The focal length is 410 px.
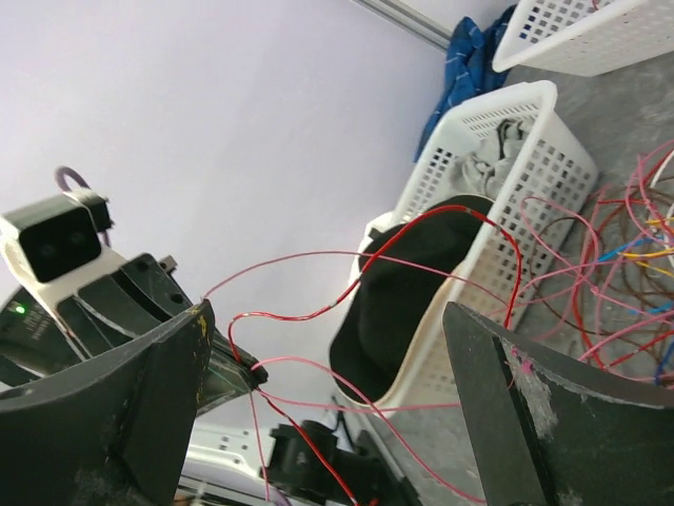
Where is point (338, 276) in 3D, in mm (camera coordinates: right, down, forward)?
(7, 47, 847)

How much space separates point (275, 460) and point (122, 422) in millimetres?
464

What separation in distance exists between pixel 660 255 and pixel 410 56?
2.267 ft

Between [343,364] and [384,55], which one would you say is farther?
[384,55]

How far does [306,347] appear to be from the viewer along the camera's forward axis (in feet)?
2.773

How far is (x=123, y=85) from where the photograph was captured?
0.748m

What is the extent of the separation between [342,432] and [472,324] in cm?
65.8

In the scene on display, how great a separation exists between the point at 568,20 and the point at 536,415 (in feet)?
1.760

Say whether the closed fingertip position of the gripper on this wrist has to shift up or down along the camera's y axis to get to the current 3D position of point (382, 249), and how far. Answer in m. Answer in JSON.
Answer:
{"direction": "up", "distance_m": 0.026}

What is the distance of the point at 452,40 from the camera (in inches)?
29.61

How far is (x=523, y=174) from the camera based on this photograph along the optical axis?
0.351 metres

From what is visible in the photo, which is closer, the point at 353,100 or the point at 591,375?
the point at 591,375

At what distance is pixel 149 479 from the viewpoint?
96mm

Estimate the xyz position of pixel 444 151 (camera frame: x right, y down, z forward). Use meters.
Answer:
(0.154, -0.144, 0.575)

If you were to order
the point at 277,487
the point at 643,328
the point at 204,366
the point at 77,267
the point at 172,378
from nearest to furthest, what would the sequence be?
1. the point at 172,378
2. the point at 204,366
3. the point at 77,267
4. the point at 643,328
5. the point at 277,487

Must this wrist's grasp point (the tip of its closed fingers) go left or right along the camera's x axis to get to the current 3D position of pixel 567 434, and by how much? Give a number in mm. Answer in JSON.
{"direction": "right", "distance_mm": 43}

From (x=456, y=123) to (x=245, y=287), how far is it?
19.39 inches

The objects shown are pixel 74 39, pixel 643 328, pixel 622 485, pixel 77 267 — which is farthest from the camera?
pixel 74 39

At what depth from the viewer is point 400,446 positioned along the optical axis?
53.0cm

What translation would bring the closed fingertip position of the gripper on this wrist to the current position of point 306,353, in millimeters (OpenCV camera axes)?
(-56, 184, 697)

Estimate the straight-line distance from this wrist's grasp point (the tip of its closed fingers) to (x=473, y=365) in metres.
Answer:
0.053

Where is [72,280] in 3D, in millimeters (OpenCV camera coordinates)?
(-156, 16, 242)

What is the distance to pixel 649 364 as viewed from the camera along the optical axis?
10.93 inches

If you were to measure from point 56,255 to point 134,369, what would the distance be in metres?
0.190

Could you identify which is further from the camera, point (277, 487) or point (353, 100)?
point (353, 100)

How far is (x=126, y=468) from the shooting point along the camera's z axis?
85 mm

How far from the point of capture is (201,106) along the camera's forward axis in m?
0.776
